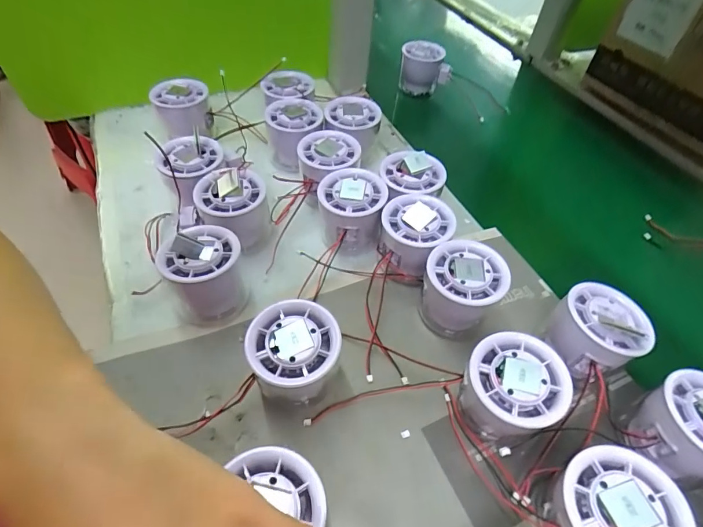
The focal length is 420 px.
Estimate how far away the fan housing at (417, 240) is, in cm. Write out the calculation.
Endpoints: (442, 200), (391, 271)
Physical size ≈ 7.1 cm
Size in the image = √((442 - 391)² + (271 - 200)²) = 87 px
Distance from the camera = focal length × physical size / size in the image = 420 × 7.1 / 87 = 34.3 cm
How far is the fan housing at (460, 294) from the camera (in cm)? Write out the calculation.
Endpoints: (459, 238), (459, 336)
Physical size ≈ 7.4 cm
Size in the image = 336 - 238 = 98 px
Distance from the camera = focal length × physical size / size in the image = 420 × 7.4 / 98 = 31.7 cm
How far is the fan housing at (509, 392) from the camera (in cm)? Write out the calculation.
Endpoints: (459, 385), (573, 385)
Physical size ≈ 7.3 cm
Size in the image = 573 - 459 = 114 px
Distance from the camera = focal length × physical size / size in the image = 420 × 7.3 / 114 = 26.9 cm
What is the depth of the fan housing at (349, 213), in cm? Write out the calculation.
Endpoints: (352, 167), (352, 255)
Physical size ≈ 7.6 cm
Size in the image = 255 - 167 = 88 px
Distance from the camera = focal length × physical size / size in the image = 420 × 7.6 / 88 = 36.3 cm
